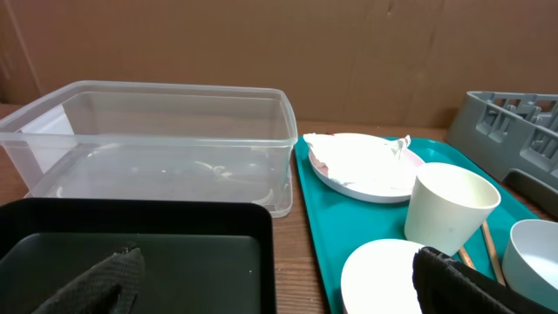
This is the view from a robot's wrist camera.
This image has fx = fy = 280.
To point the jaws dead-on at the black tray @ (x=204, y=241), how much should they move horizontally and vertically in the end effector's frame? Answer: 8.1 cm to the left and 14.4 cm down
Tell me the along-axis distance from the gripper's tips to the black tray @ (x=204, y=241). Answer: Around 16.5 cm
